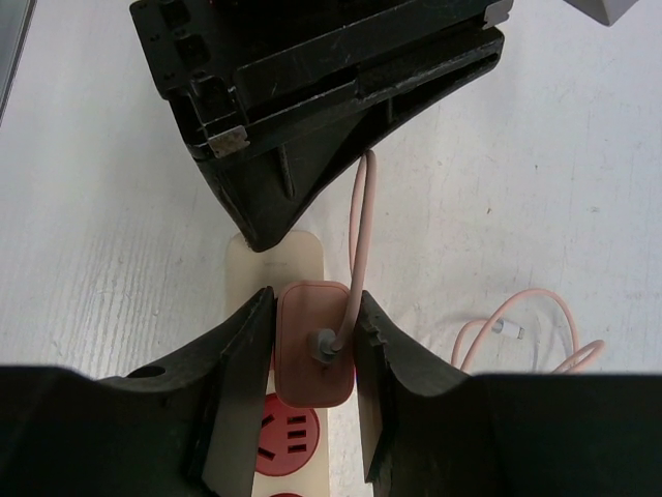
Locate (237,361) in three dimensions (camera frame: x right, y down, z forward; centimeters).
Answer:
(-2.1, 2.4, 9.1)

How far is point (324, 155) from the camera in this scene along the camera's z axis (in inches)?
5.74

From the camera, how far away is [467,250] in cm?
24.4

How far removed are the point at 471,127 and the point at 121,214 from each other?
20.7cm

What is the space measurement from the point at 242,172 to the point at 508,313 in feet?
0.626

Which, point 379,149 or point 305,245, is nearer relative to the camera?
point 305,245

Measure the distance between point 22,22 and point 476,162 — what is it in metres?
0.253

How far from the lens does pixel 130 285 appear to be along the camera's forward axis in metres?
0.199

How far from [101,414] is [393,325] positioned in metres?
0.075

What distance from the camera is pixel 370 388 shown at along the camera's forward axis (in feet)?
0.313

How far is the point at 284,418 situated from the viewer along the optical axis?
0.593 ft

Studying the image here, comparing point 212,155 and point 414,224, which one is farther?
point 414,224

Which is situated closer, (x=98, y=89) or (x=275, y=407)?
(x=275, y=407)

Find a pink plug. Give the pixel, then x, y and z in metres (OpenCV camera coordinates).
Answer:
(313, 357), at (-0.006, 0.034, 0.136)

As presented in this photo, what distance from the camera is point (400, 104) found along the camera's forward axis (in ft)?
0.423

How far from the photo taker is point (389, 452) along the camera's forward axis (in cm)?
6.7

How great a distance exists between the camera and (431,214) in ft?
0.789

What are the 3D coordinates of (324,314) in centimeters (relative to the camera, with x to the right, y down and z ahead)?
(-0.2, 2.0, 13.7)
